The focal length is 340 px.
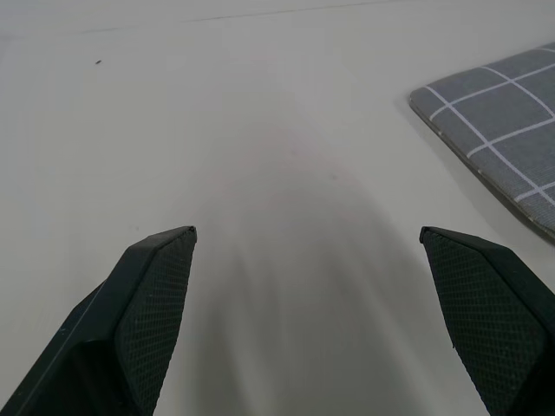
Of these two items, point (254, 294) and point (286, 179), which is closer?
point (254, 294)

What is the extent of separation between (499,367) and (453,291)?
2.0 cm

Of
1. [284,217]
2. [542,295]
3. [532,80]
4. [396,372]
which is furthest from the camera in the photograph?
[532,80]

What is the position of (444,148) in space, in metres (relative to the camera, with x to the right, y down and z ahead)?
(0.093, -0.034, 0.185)

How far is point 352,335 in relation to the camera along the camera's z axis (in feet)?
0.414

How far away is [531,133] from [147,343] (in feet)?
0.639

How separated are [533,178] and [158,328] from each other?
168 millimetres

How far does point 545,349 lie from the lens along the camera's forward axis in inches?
2.21

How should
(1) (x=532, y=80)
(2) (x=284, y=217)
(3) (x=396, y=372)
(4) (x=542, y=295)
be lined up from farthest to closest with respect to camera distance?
(1) (x=532, y=80)
(2) (x=284, y=217)
(3) (x=396, y=372)
(4) (x=542, y=295)

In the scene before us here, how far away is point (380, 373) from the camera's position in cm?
11.8

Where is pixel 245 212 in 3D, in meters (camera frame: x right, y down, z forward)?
(-0.014, 0.001, 0.159)

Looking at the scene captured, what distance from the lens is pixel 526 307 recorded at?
6.0 cm

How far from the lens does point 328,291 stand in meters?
0.137

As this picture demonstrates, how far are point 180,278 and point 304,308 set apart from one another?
0.061m

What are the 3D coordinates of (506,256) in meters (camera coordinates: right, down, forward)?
(0.050, 0.010, 0.073)

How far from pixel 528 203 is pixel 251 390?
14.0 centimetres

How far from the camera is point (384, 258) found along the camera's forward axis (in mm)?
145

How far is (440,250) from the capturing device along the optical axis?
0.093m

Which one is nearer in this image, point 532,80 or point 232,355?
point 232,355

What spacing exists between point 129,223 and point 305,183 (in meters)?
0.084

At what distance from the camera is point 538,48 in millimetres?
227

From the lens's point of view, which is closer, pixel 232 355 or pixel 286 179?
pixel 232 355

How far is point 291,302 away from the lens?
0.135m
